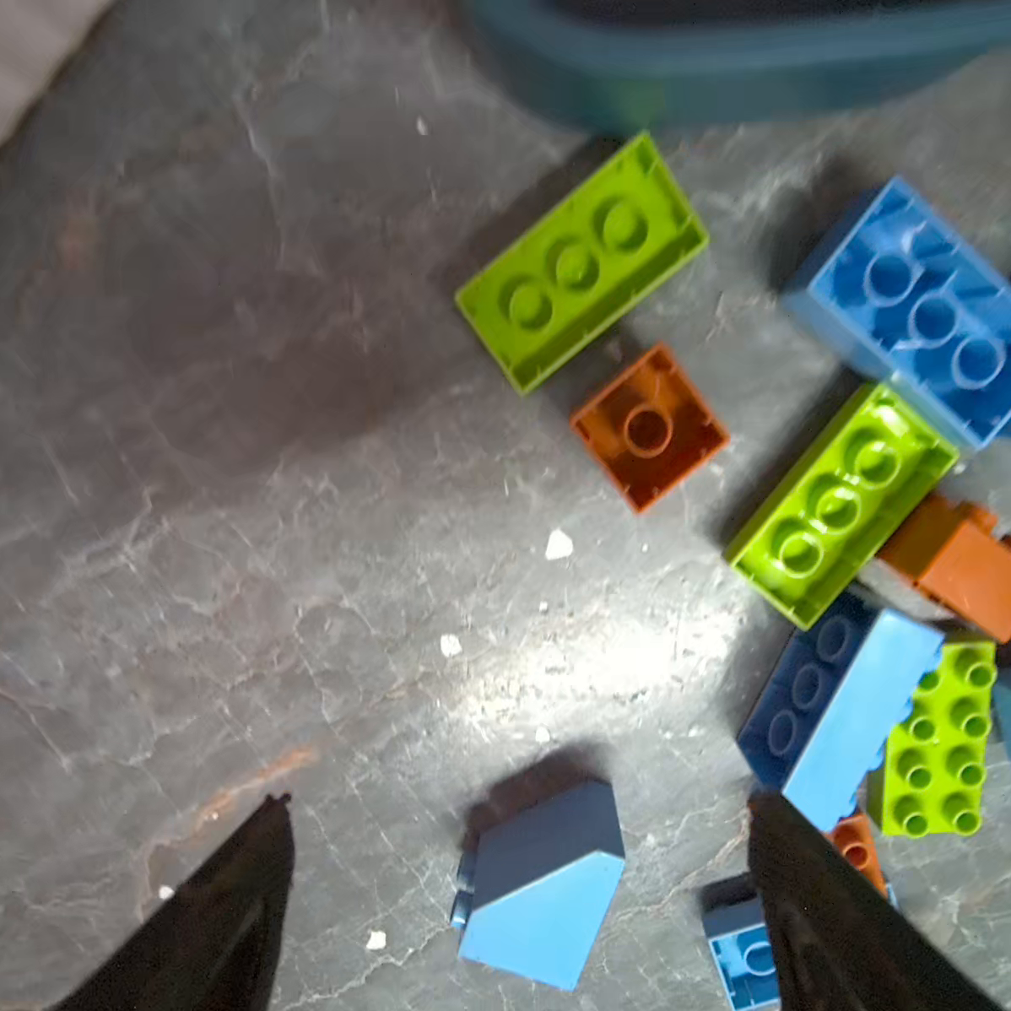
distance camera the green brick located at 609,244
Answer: The camera is 6.2 in from the green brick located at 609,244.
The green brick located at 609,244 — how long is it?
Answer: around 2.6 in
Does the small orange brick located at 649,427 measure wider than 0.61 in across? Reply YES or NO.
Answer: YES
